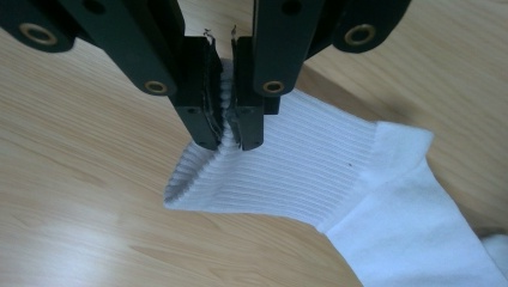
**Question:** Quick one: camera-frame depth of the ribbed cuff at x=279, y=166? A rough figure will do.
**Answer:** 0.13 meters

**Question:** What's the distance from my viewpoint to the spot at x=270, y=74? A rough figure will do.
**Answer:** 0.07 meters

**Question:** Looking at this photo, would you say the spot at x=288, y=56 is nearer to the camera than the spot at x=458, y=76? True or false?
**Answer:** true

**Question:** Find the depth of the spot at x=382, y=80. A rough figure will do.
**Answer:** 0.17 meters

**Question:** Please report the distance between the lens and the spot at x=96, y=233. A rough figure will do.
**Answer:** 0.20 meters

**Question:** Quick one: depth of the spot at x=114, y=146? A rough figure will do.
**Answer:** 0.17 meters

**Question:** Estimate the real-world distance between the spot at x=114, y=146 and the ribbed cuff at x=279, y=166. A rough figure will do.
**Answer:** 0.11 meters

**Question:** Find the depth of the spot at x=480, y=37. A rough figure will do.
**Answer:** 0.16 meters

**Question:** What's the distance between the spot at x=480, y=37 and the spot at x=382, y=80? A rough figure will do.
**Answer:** 0.06 meters

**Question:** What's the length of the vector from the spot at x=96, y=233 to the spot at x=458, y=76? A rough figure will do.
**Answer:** 0.29 meters

